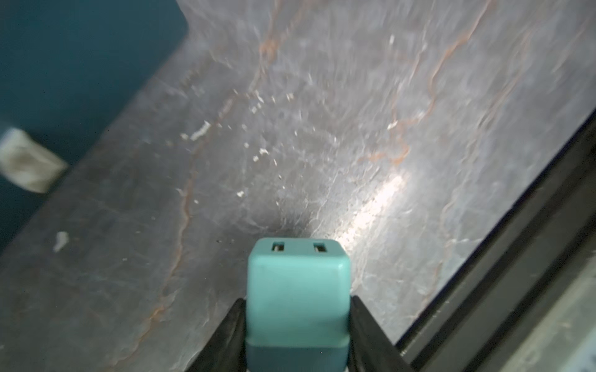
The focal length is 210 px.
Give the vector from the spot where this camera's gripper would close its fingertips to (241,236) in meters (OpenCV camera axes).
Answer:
(-0.033, -0.023, 0.031)

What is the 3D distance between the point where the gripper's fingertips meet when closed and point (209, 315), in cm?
6.4

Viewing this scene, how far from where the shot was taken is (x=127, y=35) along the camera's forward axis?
0.10 metres

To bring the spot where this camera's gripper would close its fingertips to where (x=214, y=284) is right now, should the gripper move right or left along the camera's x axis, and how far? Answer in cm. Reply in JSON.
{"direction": "left", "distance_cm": 4.9}

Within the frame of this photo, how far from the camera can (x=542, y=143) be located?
13.9 centimetres

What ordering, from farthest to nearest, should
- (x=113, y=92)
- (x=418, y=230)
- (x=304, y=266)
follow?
(x=418, y=230), (x=113, y=92), (x=304, y=266)

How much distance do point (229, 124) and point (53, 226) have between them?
0.11 m

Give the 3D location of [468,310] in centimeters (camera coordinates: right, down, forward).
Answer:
(11.3, 7.4, 13.5)

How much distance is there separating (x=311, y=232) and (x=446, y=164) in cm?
9.6

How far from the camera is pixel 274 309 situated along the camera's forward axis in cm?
7.7

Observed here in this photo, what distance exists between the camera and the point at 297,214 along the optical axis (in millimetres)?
128

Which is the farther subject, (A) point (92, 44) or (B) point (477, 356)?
(B) point (477, 356)

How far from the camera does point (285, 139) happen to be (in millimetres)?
127

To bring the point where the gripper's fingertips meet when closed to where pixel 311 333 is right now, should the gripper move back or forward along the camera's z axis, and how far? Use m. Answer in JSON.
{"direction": "back", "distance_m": 0.017}

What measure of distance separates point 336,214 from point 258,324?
2.86 inches

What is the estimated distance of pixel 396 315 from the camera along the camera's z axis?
13.3 cm

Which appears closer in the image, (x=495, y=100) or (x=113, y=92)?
(x=113, y=92)

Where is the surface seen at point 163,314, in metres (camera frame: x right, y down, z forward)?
(-0.078, 0.070, 0.123)

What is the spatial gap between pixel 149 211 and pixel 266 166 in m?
0.07

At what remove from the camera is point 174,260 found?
0.12m

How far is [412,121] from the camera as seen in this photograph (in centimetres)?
13.2

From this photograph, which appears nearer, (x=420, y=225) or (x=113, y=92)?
(x=113, y=92)

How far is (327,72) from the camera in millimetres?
128

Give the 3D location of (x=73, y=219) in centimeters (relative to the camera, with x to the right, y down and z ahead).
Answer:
(-12.8, 1.7, 11.9)

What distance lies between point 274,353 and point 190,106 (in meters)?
0.12

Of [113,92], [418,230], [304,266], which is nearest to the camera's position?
[304,266]

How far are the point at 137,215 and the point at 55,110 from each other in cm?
5.8
